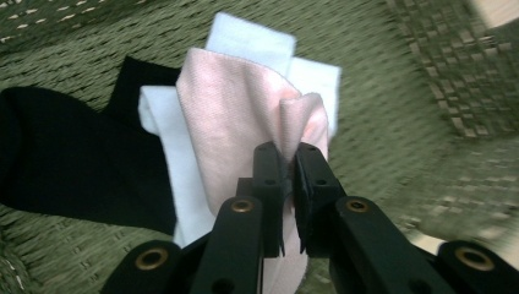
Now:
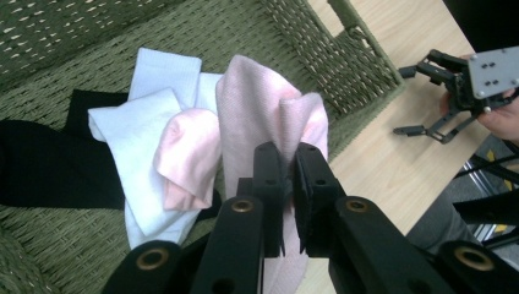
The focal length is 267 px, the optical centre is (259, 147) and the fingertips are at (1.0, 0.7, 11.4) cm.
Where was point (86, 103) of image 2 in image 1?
[140, 78]
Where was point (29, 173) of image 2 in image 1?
[51, 166]
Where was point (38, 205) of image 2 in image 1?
[56, 212]
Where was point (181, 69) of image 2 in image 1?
[269, 48]
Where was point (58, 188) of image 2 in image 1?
[86, 192]
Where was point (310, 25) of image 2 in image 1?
[453, 8]
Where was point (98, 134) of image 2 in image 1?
[150, 122]
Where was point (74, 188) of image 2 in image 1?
[107, 195]
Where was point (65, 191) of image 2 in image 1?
[95, 198]
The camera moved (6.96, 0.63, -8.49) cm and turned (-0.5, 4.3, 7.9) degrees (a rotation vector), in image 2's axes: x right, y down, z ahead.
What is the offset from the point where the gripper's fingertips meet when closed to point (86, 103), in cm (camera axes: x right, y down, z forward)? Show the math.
Match in image 1: (140, 78)
Lens distortion: small
With the camera's turn undone = (140, 78) rotated by (0.5, -4.3, -7.9) degrees = (106, 92)
Shift in x = 106 - 86 = 20 px
Pixels from centre = 106 - 259 = -153 px
Depth = (focal length × move right - pixels from centre × move ahead) / shift = (267 × 6.96 - (-153) × (-8.49)) / 20 = (1858.32 - 1298.97) / 20 = 559.35 / 20 = 28.0 cm
Right of the camera ≈ -18.4 cm
Down from the camera ≈ -4.6 cm
Offset = (right, down, depth) - fingertips = (-18.4, -4.6, 28.0) - (1.0, 0.7, 11.4) = (-19.4, -5.3, 16.6) cm
Between the fingers? no
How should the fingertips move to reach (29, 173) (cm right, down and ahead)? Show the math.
Match in image 1: (51, 166)
Lens distortion: small
With the camera's turn undone = (51, 166) rotated by (0.5, -4.3, -7.9) degrees = (22, 196)
Shift in y = 196 - 173 = 23 px
Pixels from centre = 196 - 147 = 49 px
Depth = (focal length × move down - pixels from centre × move ahead) / shift = (267 × 0.63 - 49 × (-8.49)) / 23 = (168.21 - (-416.01)) / 23 = 584.22 / 23 = 25.4 cm
Right of the camera ≈ -22.2 cm
Down from the camera ≈ 2.5 cm
Offset = (right, down, depth) - fingertips = (-22.2, 2.5, 25.4) - (1.0, 0.7, 11.4) = (-23.2, 1.8, 14.0) cm
Between the fingers? no
